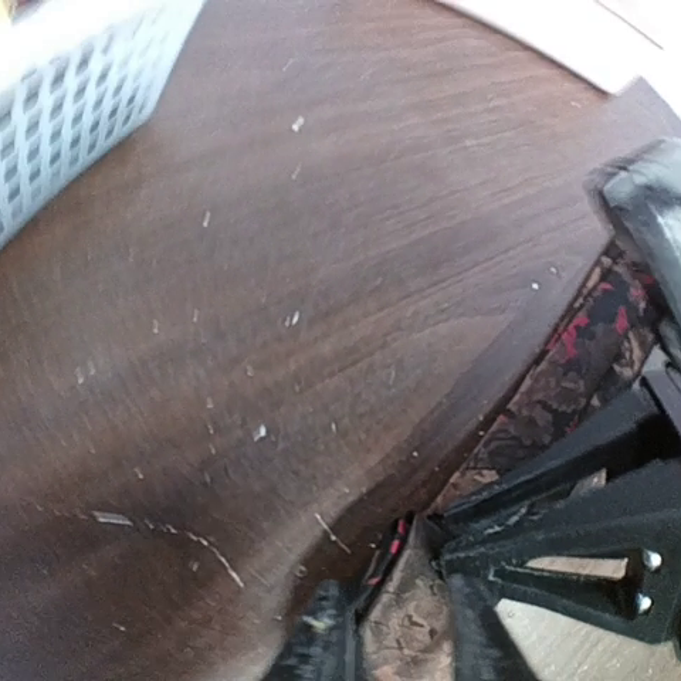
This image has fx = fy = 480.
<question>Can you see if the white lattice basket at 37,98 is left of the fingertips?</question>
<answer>Yes</answer>
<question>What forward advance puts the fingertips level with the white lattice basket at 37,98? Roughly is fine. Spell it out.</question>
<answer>Five centimetres</answer>
